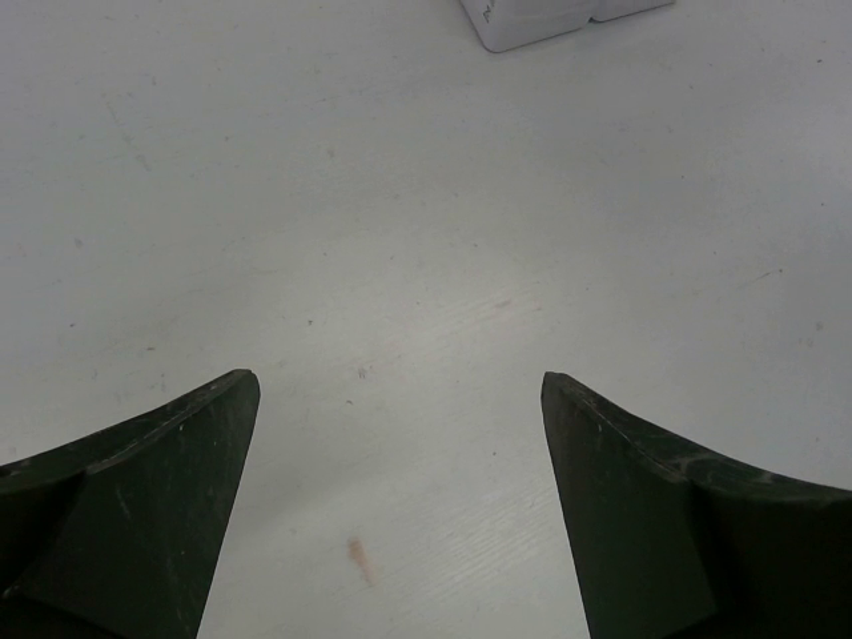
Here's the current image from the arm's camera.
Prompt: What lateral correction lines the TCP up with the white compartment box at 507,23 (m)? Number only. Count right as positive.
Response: 0.07

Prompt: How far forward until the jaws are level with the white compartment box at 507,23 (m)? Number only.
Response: 0.31

